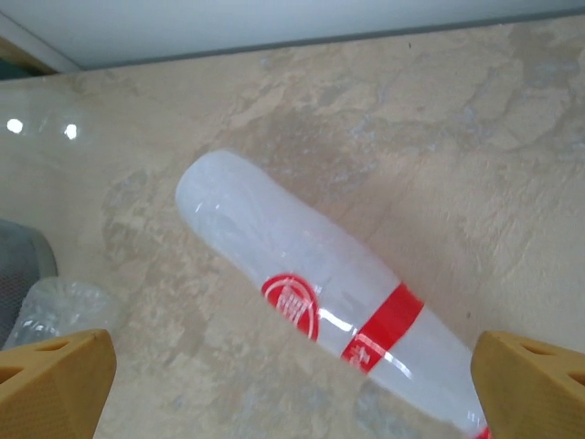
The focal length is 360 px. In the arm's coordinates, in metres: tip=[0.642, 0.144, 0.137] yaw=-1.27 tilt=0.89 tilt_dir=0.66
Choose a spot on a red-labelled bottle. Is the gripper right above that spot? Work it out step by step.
Red-labelled bottle: at (320, 293)
Going straight down, the gripper lands at: (360, 347)
Error right in the picture ≈ -0.015 m
Error up in the picture ≈ 0.022 m
Picture right, in the arm's axes = (cos(yaw), sin(yaw)) = (cos(-1.27), sin(-1.27)) = (0.296, -0.955)
Picture up, in the arm's axes = (-sin(yaw), cos(yaw)) = (0.955, 0.296)
Move = error right × picture right + error up × picture up = -0.015 × (0.296, -0.955) + 0.022 × (0.955, 0.296) = (0.017, 0.021) m
Target = tip + move = (0.642, 0.144) + (0.017, 0.021) = (0.659, 0.165) m
Distance to move = √(0.017² + 0.021²) = 0.027 m
Lined up (within 0.02 m)? 0.027 ≥ 0.02, so no
